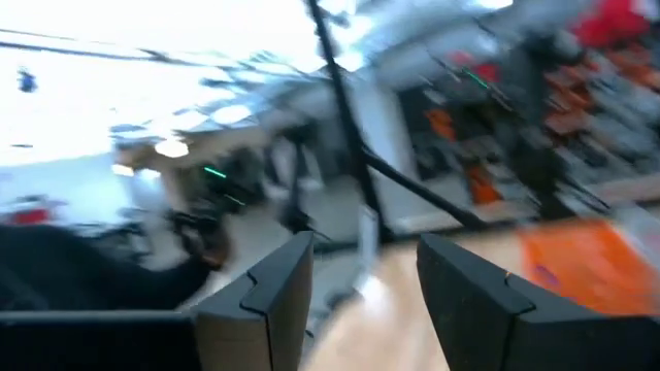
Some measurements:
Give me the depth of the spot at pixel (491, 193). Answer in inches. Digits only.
97

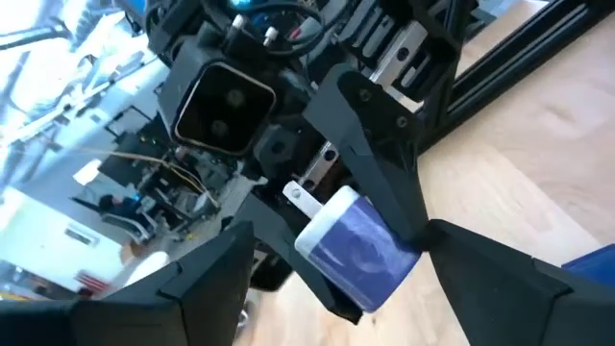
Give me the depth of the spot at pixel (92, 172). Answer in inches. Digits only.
172

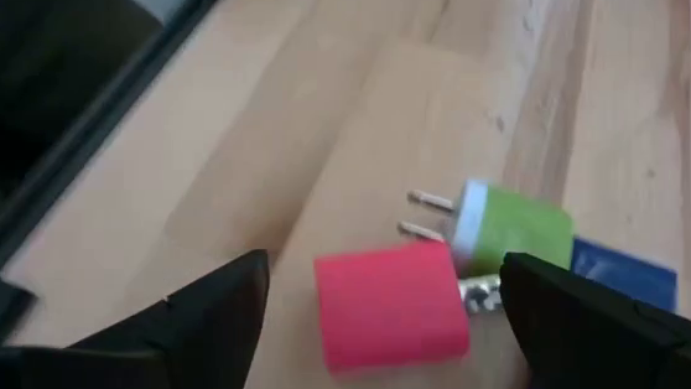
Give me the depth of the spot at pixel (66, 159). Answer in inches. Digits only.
6

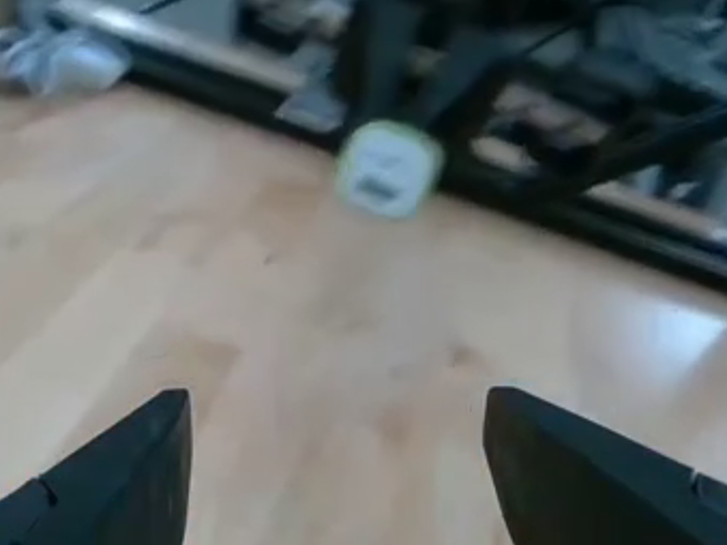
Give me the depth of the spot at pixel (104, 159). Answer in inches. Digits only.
19

